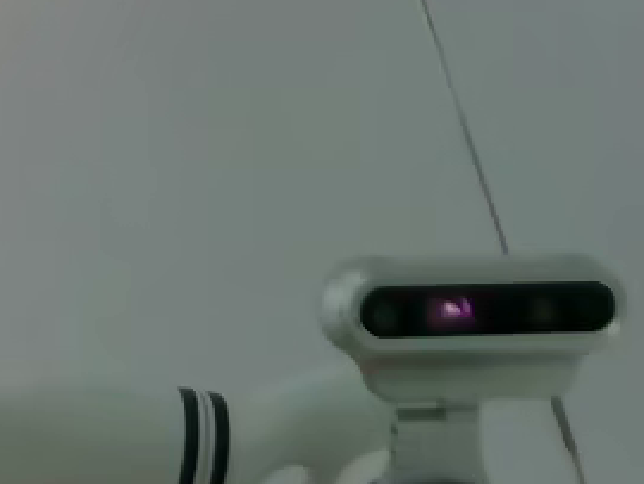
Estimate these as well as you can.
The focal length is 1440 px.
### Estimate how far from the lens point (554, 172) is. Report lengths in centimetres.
I'd estimate 83.0 cm.

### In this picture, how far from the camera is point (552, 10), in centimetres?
Maybe 83.3 cm.

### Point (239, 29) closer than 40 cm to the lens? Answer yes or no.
No.

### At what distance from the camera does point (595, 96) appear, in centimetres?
Roughly 83.2 cm from the viewpoint.

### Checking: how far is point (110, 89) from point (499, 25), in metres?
roughly 0.222 m

